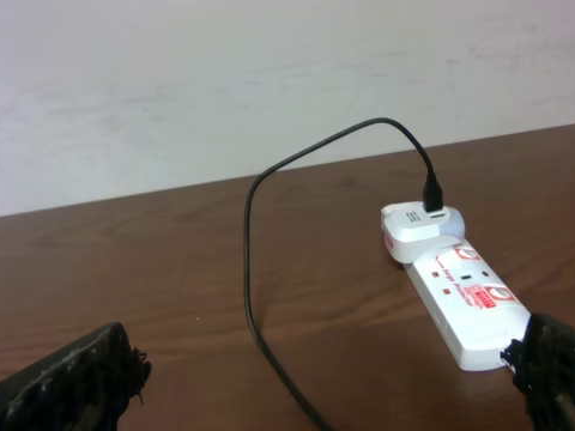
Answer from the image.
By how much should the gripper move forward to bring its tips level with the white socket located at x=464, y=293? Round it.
~7 inches.
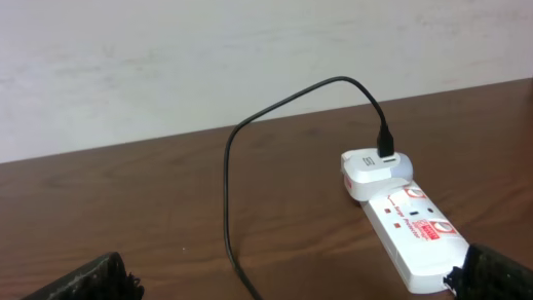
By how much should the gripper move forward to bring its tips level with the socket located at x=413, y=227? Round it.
~7 inches.
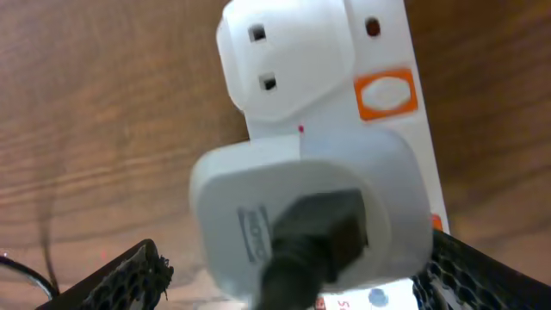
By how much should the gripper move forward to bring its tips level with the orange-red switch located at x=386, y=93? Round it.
~1 inch.
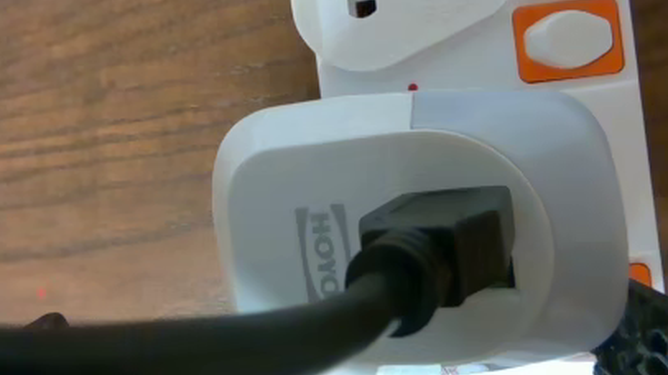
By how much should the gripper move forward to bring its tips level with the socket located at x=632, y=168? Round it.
~1 inch.
